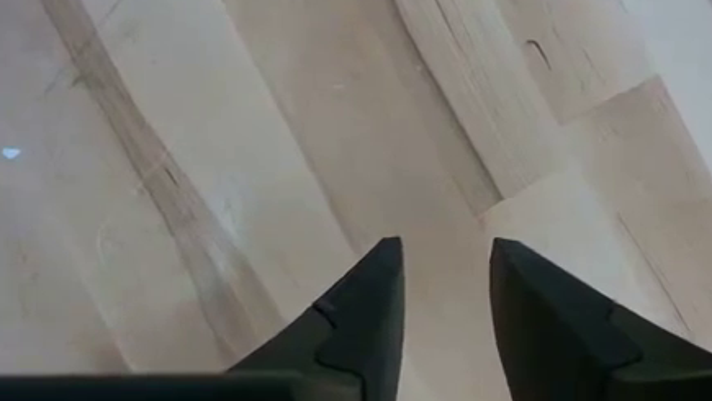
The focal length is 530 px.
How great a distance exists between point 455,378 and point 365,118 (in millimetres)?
99

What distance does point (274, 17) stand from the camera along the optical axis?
0.628ft

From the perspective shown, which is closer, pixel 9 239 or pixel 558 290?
pixel 558 290

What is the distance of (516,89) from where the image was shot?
0.188m

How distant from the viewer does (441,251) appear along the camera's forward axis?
19.1cm

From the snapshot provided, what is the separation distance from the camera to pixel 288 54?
0.192 meters

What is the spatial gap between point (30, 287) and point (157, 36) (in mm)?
98

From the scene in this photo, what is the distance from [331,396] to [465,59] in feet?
0.540

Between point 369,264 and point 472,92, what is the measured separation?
0.116 m

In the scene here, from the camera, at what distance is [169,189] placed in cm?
19.4

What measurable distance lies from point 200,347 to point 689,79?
20.4 centimetres

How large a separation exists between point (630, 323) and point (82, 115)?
189 mm

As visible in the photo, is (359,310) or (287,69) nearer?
(359,310)

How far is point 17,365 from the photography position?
19.8 centimetres

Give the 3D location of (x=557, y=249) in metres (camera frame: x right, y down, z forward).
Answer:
(0.074, 0.018, 0.189)

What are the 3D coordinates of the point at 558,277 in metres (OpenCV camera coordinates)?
(0.033, 0.013, 0.085)

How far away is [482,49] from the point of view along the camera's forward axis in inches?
7.43

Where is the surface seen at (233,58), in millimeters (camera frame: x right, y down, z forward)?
(-43, -51, 192)

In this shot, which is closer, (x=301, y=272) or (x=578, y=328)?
(x=578, y=328)

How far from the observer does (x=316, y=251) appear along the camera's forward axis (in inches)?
7.59

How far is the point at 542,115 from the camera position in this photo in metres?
0.188
